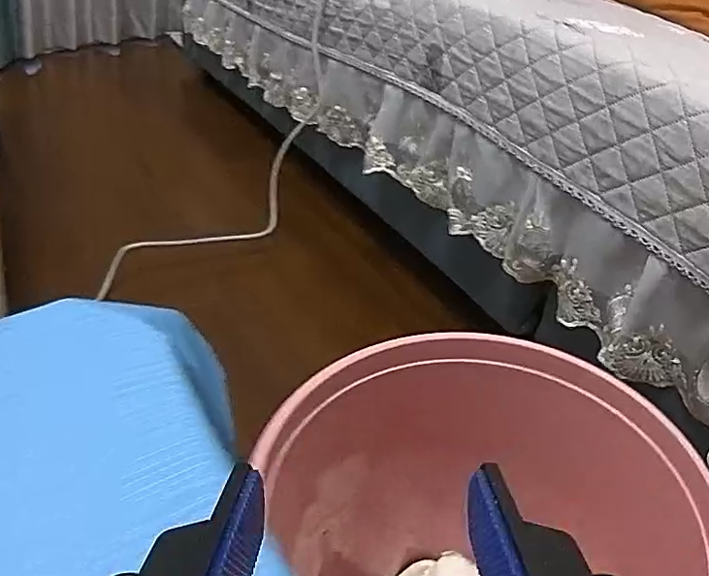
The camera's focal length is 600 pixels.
(1) Camera-to-point at (9, 105) range?
Solution: 137.6 centimeters.
(2) How much distance separates the camera from the point at (337, 23)?
Solution: 84.2 centimeters.
(3) Can you estimate how far the point at (337, 23) is from the point at (177, 108)?
Solution: 65.6 centimeters.
